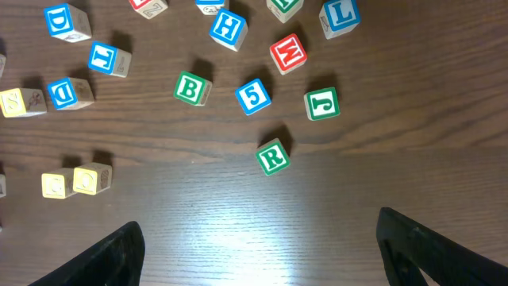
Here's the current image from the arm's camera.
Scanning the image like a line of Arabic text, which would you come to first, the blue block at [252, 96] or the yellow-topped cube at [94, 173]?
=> the blue block
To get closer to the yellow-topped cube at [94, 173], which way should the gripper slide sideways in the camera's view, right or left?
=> left
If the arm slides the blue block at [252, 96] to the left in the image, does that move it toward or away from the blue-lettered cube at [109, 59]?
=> toward
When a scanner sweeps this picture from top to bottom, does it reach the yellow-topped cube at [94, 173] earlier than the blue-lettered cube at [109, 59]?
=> no
